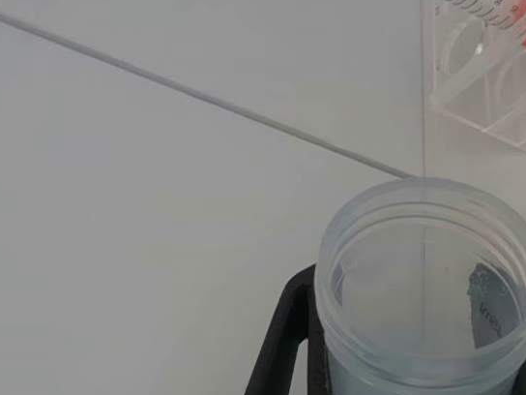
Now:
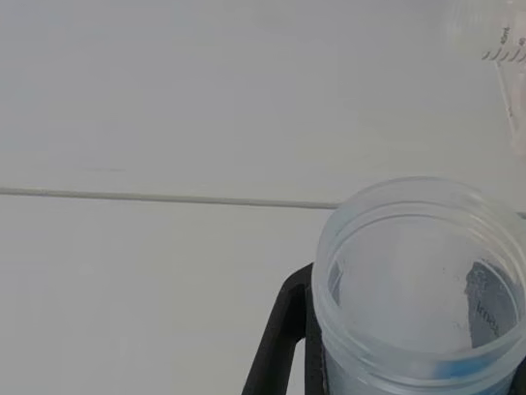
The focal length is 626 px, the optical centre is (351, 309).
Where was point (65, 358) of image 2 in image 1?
out of view
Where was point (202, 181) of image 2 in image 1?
[75, 25]
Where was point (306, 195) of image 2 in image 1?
[195, 82]
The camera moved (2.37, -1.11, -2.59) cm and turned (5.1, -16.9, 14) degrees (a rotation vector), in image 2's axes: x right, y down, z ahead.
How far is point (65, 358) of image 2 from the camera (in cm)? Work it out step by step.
Same point in image 1: out of view, so can't triangulate
Estimated depth: about 34.9 cm
